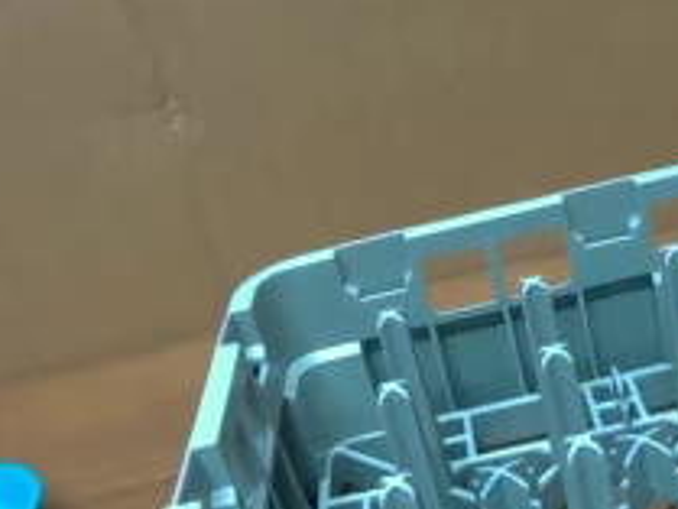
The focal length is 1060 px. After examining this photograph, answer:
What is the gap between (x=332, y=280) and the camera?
43.3 cm

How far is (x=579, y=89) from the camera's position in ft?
1.917

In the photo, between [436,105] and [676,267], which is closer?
[676,267]

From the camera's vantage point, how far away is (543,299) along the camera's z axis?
42.3cm

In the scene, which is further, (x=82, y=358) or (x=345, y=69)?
(x=82, y=358)

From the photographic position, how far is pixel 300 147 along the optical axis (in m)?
0.609

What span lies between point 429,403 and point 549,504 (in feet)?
0.244

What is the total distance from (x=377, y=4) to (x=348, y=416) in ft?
0.799

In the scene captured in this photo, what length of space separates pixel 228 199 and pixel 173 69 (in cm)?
7.9

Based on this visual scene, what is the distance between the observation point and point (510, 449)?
440 millimetres

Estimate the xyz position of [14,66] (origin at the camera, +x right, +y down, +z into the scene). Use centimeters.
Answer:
(-17.5, -10.2, 60.3)

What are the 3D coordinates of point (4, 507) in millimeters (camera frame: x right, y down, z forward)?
(-152, 117, 496)

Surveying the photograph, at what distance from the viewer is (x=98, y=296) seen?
0.656m

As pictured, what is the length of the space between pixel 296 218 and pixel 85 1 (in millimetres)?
163

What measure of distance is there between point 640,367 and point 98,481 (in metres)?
0.268

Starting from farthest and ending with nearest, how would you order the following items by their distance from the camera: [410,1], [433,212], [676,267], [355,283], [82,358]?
1. [82,358]
2. [433,212]
3. [410,1]
4. [355,283]
5. [676,267]

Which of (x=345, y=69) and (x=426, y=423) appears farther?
(x=345, y=69)

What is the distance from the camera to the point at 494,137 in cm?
59.9

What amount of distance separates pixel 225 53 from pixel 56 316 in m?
0.198

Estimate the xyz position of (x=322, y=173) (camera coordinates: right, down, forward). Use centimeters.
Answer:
(-0.8, -4.6, 61.4)

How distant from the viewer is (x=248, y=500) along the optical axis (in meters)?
0.334

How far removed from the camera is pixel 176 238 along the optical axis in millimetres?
637

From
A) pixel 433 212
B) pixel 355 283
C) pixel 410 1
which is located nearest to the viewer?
pixel 355 283
